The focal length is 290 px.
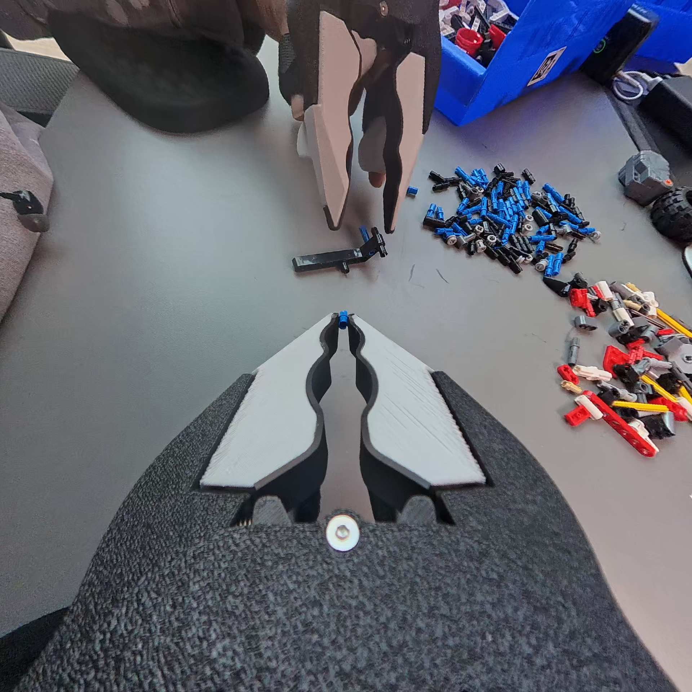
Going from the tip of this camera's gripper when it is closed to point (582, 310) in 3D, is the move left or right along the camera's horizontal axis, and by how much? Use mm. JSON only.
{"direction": "right", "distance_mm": 193}

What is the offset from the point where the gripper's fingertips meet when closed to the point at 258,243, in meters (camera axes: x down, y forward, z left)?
(-0.059, 0.056, 0.063)

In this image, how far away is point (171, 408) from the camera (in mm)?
159

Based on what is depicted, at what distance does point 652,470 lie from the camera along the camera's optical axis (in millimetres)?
192

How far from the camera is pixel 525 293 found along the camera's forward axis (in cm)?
23.3

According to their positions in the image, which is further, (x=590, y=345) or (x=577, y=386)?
(x=590, y=345)

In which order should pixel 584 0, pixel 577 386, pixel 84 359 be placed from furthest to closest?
1. pixel 584 0
2. pixel 577 386
3. pixel 84 359

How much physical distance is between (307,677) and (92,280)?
22.2 cm

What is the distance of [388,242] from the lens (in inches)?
9.04

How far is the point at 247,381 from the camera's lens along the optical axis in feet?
0.302

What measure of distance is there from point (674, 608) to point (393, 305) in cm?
23.6

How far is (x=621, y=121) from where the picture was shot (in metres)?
0.363

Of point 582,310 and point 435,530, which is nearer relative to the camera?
point 435,530

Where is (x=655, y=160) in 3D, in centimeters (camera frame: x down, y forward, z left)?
(-18.9, 29.6, -31.5)

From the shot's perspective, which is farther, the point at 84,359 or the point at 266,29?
the point at 266,29

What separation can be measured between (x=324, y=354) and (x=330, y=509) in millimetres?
97

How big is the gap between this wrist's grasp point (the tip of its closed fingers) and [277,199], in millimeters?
136

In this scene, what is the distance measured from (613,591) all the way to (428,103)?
316mm

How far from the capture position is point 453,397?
87 mm

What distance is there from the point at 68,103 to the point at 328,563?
35.8 cm

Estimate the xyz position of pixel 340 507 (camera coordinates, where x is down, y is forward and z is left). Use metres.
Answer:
(0.086, 0.155, 0.003)

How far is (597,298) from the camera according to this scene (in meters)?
0.236

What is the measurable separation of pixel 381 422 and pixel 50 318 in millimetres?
202

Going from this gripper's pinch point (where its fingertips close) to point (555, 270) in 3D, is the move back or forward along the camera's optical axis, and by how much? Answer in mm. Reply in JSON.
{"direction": "forward", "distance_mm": 89}

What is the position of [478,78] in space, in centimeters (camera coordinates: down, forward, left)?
(-23.1, 25.0, -11.4)

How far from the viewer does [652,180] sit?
28.4cm

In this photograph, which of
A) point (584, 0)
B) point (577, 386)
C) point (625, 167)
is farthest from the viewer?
point (625, 167)
